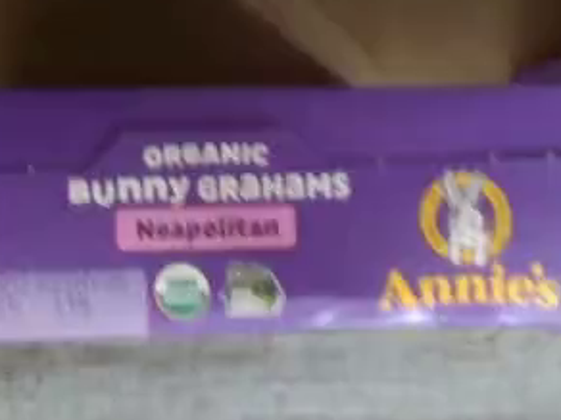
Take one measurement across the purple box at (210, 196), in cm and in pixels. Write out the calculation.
Actual size ≈ 4.3 cm
Opposite edges: (209, 91), (213, 335)
Size in pixels = √((213 - 209)² + (335 - 91)²) = 244 px
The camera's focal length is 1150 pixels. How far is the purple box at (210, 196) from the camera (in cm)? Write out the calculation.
Distance = focal length · actual size / size in pixels = 1150 · 4.3 / 244 = 20.3 cm
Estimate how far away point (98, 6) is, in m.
0.41
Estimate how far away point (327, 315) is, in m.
0.20
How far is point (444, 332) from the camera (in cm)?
46.9
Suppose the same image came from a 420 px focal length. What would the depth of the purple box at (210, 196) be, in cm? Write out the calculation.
Distance = focal length · actual size / size in pixels = 420 · 4.3 / 244 = 7.4 cm
